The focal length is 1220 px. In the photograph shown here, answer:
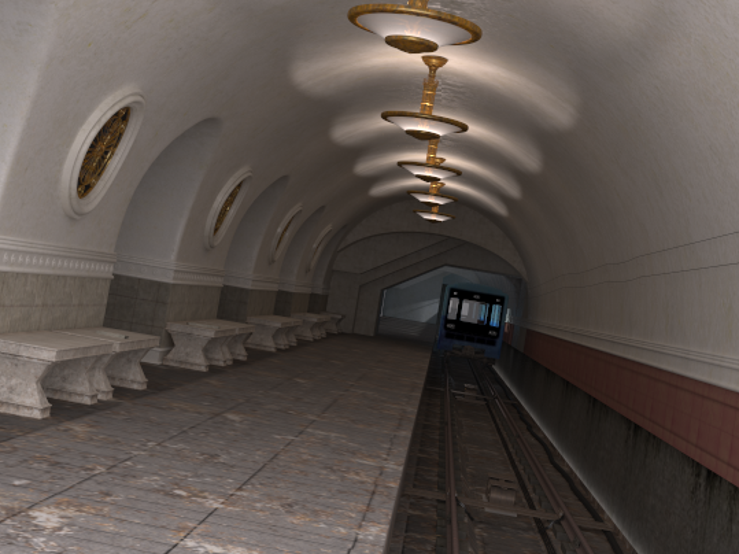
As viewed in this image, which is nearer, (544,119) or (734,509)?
(734,509)

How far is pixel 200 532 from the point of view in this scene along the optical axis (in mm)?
5919

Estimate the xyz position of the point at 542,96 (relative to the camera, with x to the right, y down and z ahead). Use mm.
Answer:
(1948, -2034, 13674)

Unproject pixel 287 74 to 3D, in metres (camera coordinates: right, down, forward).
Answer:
(-0.91, -2.24, 13.32)

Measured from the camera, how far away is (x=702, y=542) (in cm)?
1050

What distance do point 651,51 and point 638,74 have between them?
0.82 metres

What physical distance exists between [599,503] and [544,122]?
519 cm

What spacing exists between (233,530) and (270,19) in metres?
6.08

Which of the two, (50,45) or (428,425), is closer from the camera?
(50,45)

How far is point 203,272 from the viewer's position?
16.3m

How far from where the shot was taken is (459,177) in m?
26.1

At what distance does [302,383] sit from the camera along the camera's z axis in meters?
15.3

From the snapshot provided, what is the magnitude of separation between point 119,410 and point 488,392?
24.7 m

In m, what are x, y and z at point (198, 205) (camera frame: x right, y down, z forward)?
(-2.10, -0.88, 14.81)

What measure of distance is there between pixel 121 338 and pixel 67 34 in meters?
3.32

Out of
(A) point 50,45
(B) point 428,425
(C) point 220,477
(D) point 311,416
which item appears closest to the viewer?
(C) point 220,477

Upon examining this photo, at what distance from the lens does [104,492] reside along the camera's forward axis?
646 cm

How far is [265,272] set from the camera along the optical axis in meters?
21.9

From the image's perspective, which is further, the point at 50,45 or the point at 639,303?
the point at 639,303

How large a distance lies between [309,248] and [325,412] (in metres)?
15.0

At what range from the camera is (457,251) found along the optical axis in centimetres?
3534

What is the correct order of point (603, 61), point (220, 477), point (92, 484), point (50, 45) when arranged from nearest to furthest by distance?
1. point (92, 484)
2. point (220, 477)
3. point (50, 45)
4. point (603, 61)

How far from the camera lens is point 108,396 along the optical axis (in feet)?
34.1
